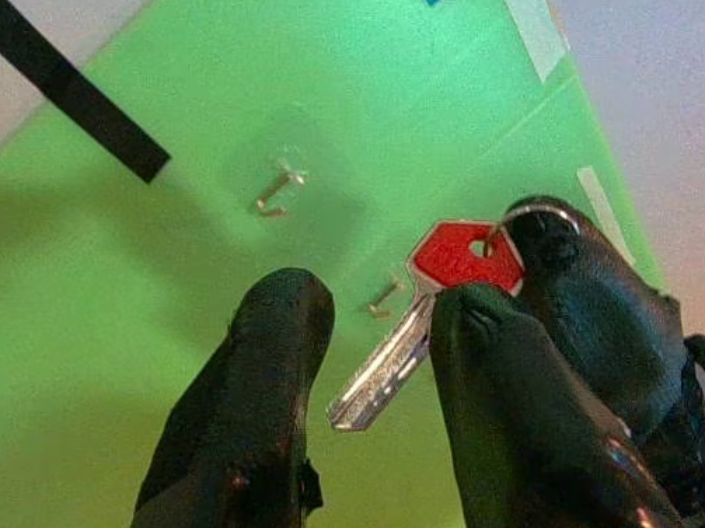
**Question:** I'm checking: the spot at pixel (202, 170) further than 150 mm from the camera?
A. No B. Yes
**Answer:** B

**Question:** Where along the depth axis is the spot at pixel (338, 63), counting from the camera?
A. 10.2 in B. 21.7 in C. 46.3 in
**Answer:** A

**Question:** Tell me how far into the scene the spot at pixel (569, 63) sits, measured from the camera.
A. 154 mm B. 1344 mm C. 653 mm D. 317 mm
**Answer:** D

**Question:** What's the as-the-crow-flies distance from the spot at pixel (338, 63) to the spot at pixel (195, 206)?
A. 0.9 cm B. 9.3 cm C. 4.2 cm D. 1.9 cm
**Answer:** B

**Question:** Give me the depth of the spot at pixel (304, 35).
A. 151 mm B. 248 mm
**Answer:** B

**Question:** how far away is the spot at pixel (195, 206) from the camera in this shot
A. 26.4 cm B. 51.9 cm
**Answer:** A

